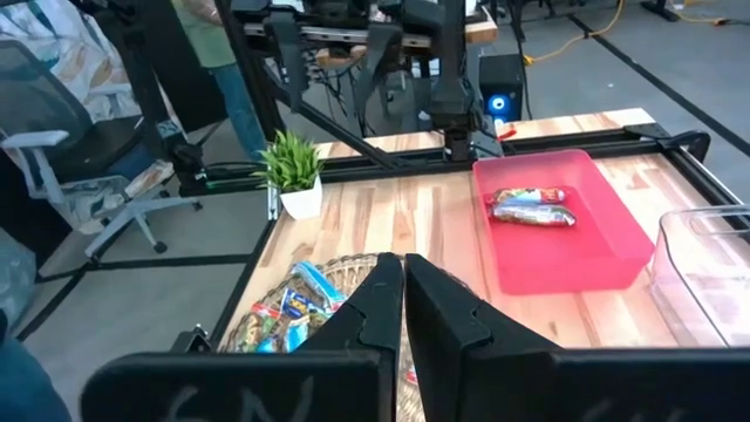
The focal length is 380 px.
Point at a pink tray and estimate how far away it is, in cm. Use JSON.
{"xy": [543, 270], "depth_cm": 47.1}
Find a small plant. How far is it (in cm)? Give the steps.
Pixel: (290, 157)
Edge pixels: (262, 151), (316, 176)
Apparent span = sqrt((316 - 262)^2 + (176 - 151)^2) = 60 px
Actual span ≈ 10.4 cm
Distance = focal length * actual span / apparent span = 380 * 10.4 / 60 = 65.9 cm
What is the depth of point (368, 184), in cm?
78.5
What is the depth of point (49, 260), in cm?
219.4
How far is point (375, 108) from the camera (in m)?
2.814
